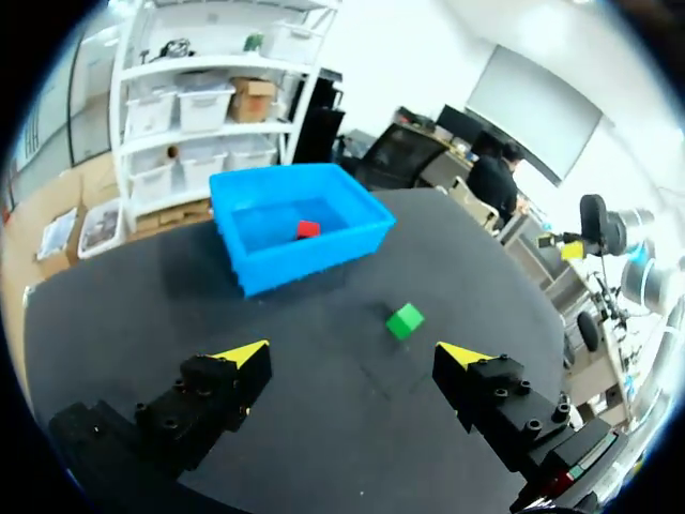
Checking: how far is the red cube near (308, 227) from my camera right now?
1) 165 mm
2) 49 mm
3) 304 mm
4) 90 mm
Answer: 3
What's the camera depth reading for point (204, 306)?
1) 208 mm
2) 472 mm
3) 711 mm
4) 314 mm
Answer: 1
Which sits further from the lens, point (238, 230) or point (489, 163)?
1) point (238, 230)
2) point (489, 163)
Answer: 2
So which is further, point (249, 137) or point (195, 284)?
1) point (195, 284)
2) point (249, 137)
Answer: 2
